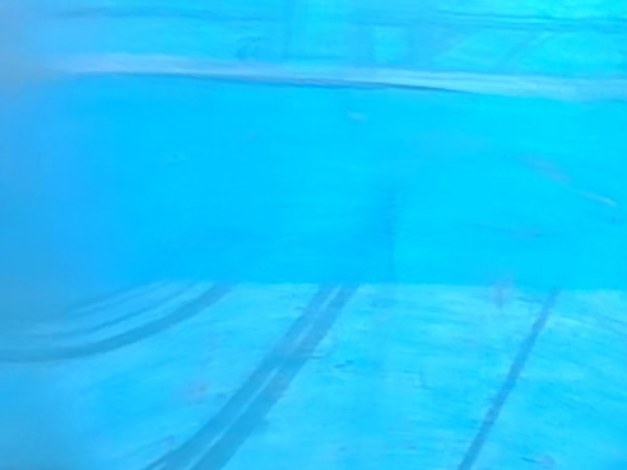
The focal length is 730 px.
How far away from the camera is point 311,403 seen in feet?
1.697

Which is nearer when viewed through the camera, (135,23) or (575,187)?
(575,187)

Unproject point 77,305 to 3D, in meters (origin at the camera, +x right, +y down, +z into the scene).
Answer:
(-0.187, 0.058, 0.609)

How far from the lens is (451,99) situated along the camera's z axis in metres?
0.809

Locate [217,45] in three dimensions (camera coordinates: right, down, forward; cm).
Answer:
(-10.9, -21.9, 91.2)

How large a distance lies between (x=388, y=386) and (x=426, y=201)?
0.210 m

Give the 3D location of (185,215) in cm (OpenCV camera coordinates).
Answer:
(-11.3, -1.5, 68.5)

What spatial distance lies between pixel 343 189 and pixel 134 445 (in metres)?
0.306

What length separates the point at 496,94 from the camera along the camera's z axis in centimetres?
81.0

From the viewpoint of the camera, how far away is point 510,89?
32.09 inches

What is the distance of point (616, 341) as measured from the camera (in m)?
0.548

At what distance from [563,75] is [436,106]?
0.530 ft

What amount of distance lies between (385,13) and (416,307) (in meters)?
0.513

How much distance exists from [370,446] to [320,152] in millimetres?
341

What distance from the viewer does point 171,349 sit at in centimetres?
56.6

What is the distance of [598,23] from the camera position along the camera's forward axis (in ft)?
2.992

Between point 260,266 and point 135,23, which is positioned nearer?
point 260,266

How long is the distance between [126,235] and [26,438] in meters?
0.209

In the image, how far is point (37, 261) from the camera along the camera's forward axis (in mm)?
649

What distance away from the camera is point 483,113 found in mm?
783

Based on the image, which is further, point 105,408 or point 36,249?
point 36,249

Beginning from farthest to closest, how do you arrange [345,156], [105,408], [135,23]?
1. [135,23]
2. [345,156]
3. [105,408]

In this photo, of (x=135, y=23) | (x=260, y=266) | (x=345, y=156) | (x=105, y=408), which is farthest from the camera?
(x=135, y=23)
